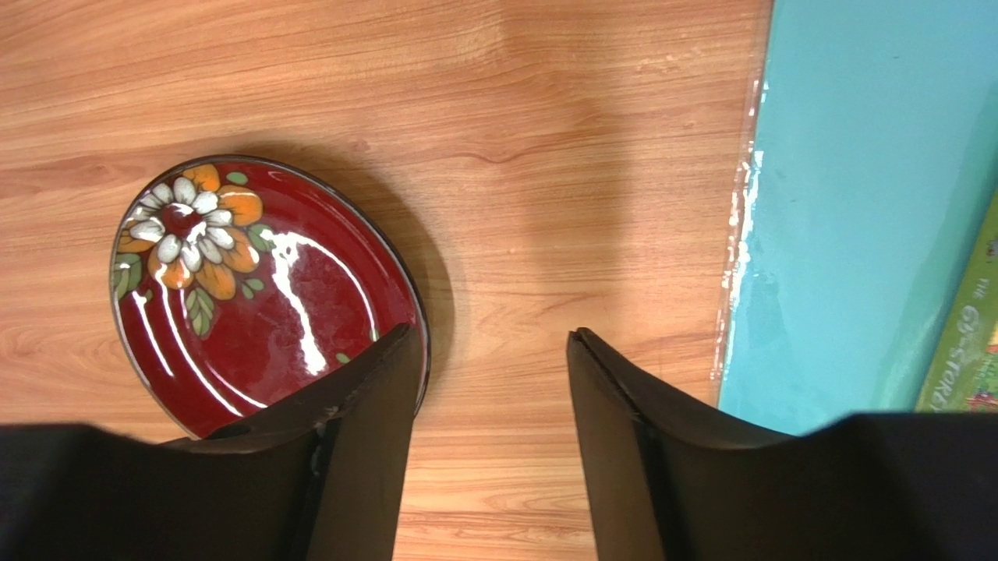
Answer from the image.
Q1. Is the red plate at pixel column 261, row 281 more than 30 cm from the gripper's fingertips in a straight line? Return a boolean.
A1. False

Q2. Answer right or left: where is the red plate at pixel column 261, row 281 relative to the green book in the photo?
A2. left

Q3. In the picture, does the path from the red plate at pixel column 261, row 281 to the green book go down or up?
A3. down

